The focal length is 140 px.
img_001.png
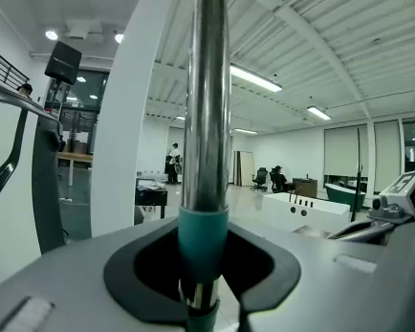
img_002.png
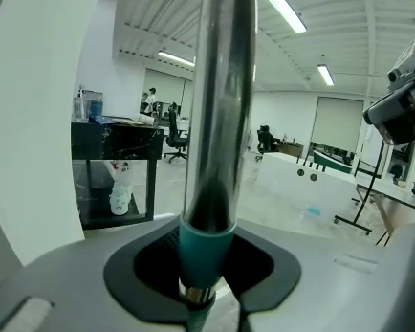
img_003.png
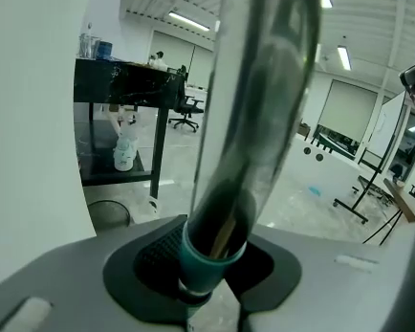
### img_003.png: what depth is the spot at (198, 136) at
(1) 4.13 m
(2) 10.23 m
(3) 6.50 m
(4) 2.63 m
(4) 2.63 m

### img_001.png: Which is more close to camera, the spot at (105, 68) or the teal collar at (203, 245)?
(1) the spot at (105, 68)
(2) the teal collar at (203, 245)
(2) the teal collar at (203, 245)

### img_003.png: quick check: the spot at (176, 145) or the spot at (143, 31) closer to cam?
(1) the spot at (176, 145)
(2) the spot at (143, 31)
(1) the spot at (176, 145)

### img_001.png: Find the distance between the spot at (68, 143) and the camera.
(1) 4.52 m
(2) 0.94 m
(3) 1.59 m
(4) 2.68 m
(1) 4.52 m

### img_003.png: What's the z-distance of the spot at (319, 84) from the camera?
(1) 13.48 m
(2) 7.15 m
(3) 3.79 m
(3) 3.79 m

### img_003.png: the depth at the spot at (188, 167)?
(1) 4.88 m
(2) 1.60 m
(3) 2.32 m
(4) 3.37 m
(2) 1.60 m

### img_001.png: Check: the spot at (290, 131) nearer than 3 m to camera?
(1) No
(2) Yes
(1) No

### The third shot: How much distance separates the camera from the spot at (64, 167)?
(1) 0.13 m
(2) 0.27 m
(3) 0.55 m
(1) 0.13 m

